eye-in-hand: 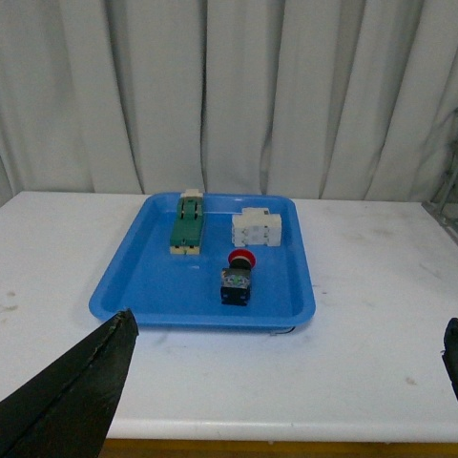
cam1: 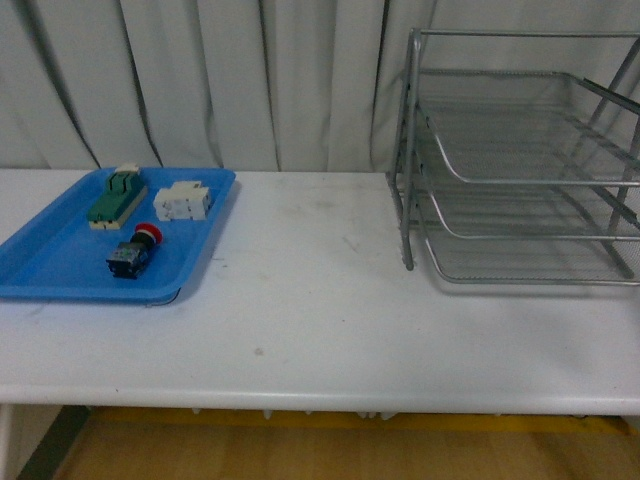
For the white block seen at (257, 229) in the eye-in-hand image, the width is 7.6 centimeters.
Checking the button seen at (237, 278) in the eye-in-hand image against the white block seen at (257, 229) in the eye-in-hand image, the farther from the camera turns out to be the white block.
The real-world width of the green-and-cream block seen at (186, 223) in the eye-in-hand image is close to 4.5 centimeters.
